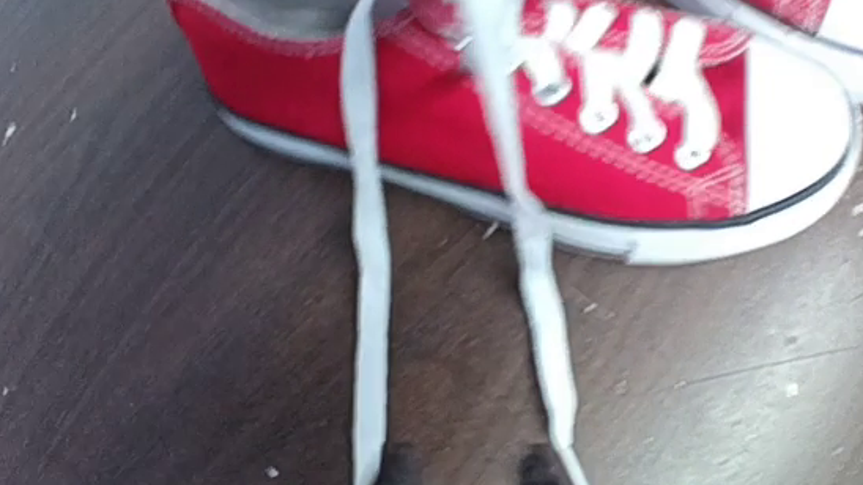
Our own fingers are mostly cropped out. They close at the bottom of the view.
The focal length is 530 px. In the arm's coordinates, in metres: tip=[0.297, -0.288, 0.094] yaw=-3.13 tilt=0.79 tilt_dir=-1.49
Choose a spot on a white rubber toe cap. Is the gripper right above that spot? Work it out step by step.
White rubber toe cap: at (802, 114)
Going straight down, the gripper lands at: (483, 432)
Offset right in the image ≈ 0.108 m
Offset up in the image ≈ 0.094 m
Image right, in the arm's axes = (cos(yaw), sin(yaw)) = (cos(-3.13), sin(-3.13)) = (-1.000, -0.012)
Image up, in the arm's axes = (-sin(yaw), cos(yaw)) = (0.012, -1.000)
Move = offset right × image right + offset up × image up = 0.108 × (-1.000, -0.012) + 0.094 × (0.012, -1.000) = (-0.107, -0.095) m
Goal = tip + move = (0.297, -0.288) + (-0.107, -0.095) = (0.190, -0.383) m
Distance to move = √((-0.107)² + (-0.095)²) = 0.143 m
Lined up (within 0.02 m)? 0.143 ≥ 0.02, so no
